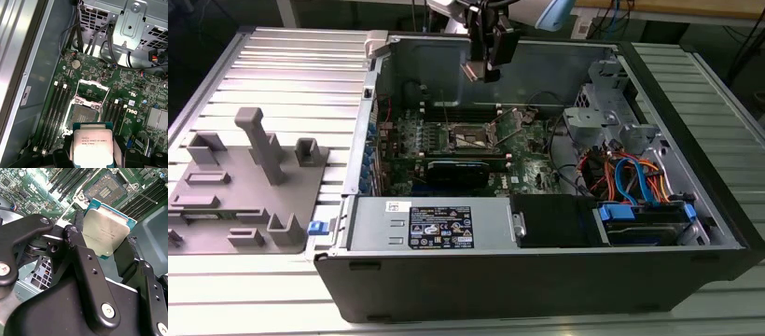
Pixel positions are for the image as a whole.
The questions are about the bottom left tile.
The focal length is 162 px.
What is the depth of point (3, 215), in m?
0.329
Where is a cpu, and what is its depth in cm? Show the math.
Pixel: (105, 230)
Opposite edges: (83, 219), (122, 241)
Span in the image = sqrt((122 - 83)^2 + (241 - 219)^2) = 45 px
Real span ≈ 4.1 cm
Depth = focal length * real span / span in the image = 162 * 4.1 / 45 = 14.8 cm
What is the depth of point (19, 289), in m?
0.310
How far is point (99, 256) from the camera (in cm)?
16.1
